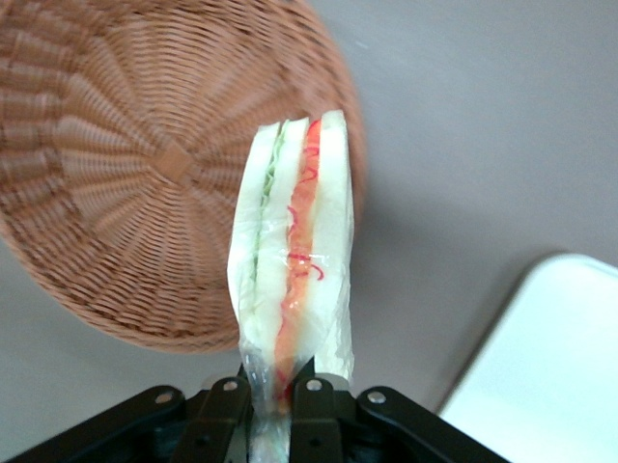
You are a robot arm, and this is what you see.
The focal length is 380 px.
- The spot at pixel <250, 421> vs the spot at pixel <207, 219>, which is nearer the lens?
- The spot at pixel <250, 421>
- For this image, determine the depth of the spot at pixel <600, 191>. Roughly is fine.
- 275mm
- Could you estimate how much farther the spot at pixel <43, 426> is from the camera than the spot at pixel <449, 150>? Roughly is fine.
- 141mm
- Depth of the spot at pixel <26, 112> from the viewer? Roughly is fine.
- 288mm
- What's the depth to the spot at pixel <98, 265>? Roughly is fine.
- 323mm
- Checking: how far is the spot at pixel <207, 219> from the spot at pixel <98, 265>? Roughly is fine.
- 106mm
